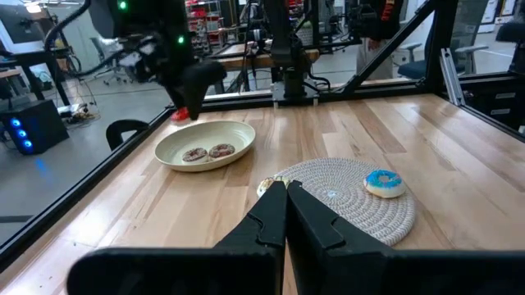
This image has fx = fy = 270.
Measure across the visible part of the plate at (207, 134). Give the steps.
Actual size ~ 19.4 cm
Edge pixels: (156, 157), (254, 135)
Size in the image = sqrt((254 - 156)**2 + (157 - 135)**2) = 100 px
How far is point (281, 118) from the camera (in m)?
0.673
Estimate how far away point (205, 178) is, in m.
0.460
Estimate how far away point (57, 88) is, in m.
3.684
